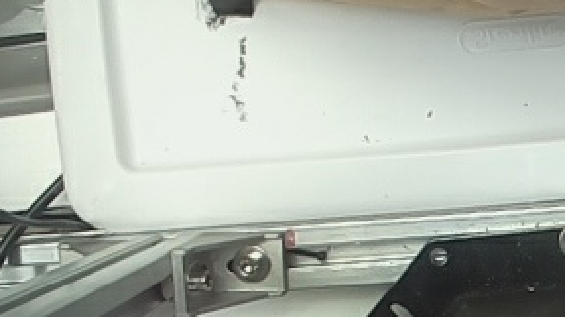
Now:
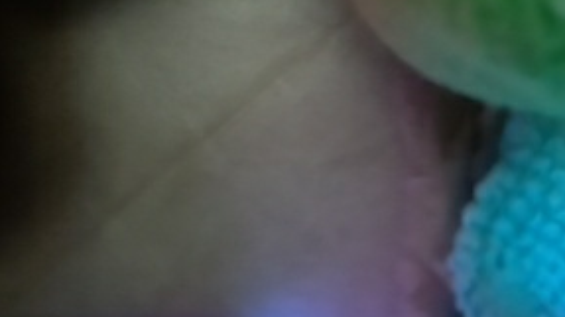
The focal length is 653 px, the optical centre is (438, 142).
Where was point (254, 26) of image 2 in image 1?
out of view
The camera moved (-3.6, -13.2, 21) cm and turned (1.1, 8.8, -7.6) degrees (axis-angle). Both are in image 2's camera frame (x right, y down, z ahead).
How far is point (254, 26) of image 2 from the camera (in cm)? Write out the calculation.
Match in image 1: out of view, so can't triangulate
Depth by eye ≈ 6.9 cm
